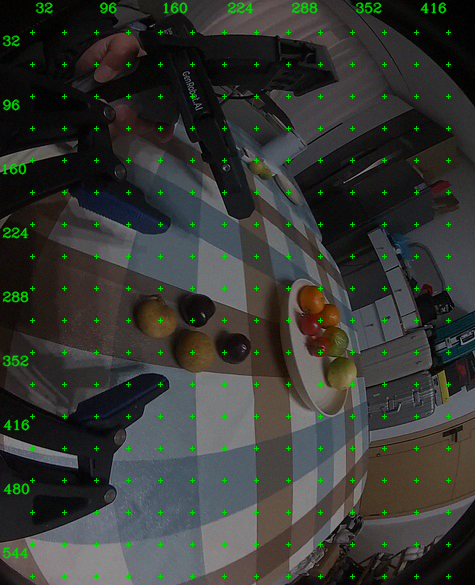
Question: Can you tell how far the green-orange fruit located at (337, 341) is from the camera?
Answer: 11.5 inches

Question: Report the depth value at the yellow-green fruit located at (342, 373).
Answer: 11.0 inches

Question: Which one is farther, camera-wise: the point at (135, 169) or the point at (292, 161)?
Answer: the point at (292, 161)

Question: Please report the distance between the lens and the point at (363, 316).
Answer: 61.9 inches

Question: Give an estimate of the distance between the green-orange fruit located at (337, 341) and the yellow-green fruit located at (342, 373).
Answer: 1.9 inches

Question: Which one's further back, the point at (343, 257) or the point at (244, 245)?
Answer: the point at (343, 257)

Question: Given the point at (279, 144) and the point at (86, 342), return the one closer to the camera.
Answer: the point at (86, 342)

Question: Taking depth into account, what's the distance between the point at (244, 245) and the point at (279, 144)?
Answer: 39.4 inches

